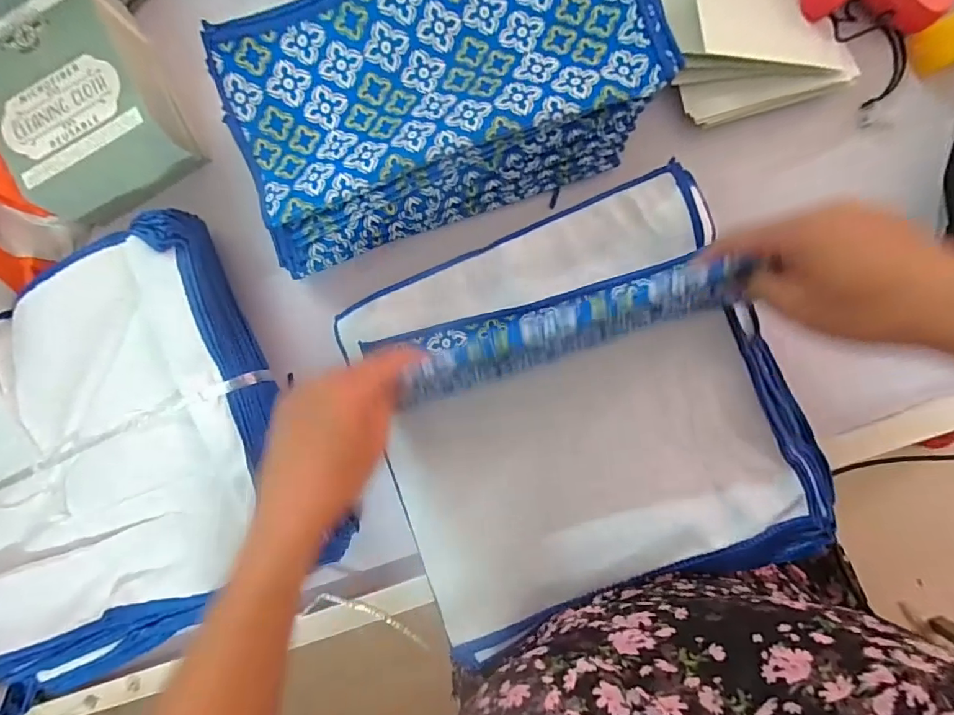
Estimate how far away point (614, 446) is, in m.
0.362
